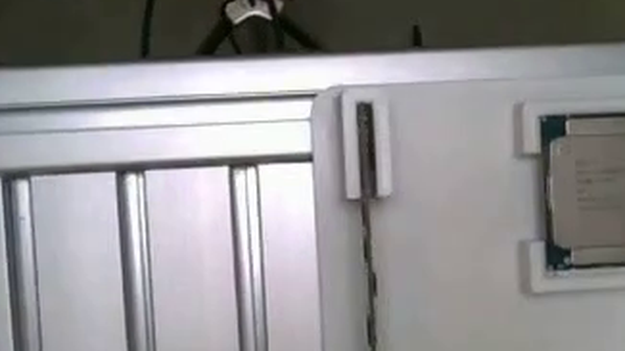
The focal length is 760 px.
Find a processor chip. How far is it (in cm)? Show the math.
Location: (606, 160)
Opposite edges: (605, 115), (611, 265)
Size in pixels = sqrt((611 - 605)^2 + (265 - 115)^2) = 150 px
Physical size: about 5.0 cm
Distance from the camera = focal length * physical size / size in pixels = 760 * 5.0 / 150 = 25.3 cm
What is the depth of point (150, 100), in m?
0.263
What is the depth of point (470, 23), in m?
1.134
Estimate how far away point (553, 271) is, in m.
0.255
